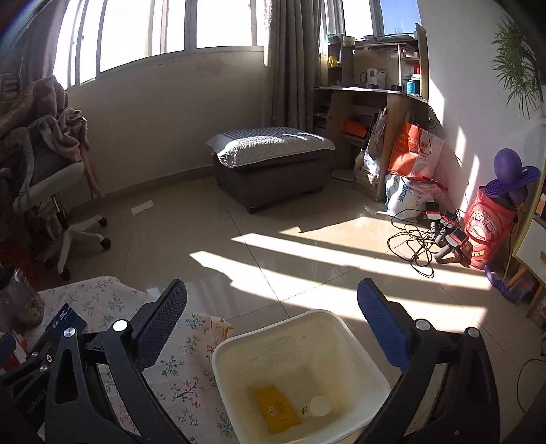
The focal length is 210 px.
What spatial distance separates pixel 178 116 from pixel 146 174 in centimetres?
51.7

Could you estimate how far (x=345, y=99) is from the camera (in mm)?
1381

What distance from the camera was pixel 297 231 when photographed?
0.978m

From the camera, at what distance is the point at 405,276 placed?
27.10 inches

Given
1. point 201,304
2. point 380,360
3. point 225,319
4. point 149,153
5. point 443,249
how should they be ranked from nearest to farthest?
point 380,360 < point 225,319 < point 201,304 < point 443,249 < point 149,153

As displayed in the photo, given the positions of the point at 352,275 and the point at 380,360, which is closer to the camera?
the point at 380,360

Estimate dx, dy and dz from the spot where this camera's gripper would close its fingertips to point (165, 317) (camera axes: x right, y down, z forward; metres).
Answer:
(-0.051, 0.007, -0.048)

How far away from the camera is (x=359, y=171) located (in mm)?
1300

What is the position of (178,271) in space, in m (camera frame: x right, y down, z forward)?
(-0.379, 0.191, 0.769)

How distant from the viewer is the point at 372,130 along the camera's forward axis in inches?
41.14

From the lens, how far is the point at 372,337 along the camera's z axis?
19.81 inches

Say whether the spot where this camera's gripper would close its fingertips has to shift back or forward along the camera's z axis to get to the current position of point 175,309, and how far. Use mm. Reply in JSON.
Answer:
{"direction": "back", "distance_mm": 37}

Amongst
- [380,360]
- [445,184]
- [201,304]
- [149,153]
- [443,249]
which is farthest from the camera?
[149,153]

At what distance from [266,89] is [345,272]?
1.337 meters

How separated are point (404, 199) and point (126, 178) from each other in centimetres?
194.3

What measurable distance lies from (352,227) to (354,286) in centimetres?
38.5

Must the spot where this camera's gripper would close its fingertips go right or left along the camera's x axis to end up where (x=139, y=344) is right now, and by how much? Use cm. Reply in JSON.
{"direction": "left", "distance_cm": 5.2}

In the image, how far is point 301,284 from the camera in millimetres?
707

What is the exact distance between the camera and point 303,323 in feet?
1.084

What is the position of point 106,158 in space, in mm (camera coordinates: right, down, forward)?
(-1309, -507, 1215)

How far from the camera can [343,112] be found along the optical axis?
4.711 feet

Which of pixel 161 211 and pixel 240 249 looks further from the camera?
pixel 161 211

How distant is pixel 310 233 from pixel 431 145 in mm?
803

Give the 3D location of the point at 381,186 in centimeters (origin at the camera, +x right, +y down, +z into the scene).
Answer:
(66.2, -22.3, 115.8)

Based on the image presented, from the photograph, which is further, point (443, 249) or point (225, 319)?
point (443, 249)

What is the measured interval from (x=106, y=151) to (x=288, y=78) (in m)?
1.515

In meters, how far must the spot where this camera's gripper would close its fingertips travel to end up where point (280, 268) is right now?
0.661
